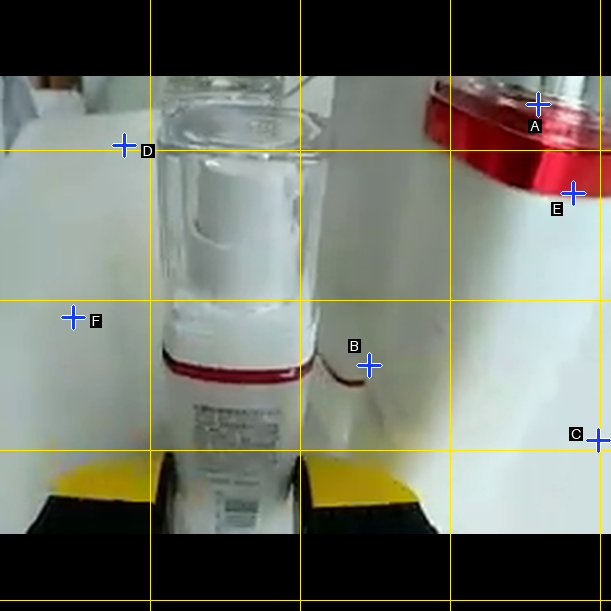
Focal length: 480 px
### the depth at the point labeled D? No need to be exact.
0.42m.

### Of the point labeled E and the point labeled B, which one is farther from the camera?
The point labeled B.

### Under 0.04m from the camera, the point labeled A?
No.

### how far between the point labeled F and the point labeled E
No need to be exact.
0.21m.

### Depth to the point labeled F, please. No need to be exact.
0.21m.

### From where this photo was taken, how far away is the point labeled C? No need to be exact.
0.18m.

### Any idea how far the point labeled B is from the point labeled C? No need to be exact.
0.13m.

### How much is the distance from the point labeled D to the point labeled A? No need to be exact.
0.42m.

